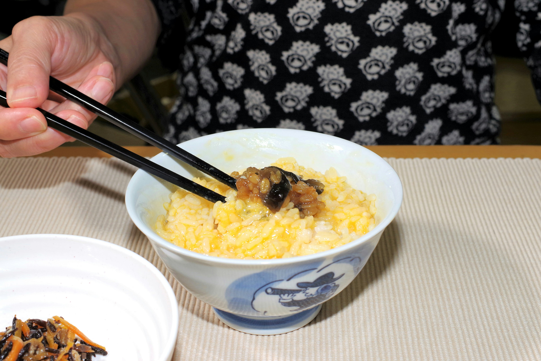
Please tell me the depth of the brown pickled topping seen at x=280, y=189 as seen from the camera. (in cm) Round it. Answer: 27cm
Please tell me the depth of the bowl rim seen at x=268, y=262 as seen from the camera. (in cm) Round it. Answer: 23cm
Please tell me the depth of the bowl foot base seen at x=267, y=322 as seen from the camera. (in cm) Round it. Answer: 27cm
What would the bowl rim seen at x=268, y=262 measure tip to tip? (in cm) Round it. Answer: 11cm
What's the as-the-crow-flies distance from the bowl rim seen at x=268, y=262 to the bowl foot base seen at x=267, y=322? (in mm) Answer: 53mm
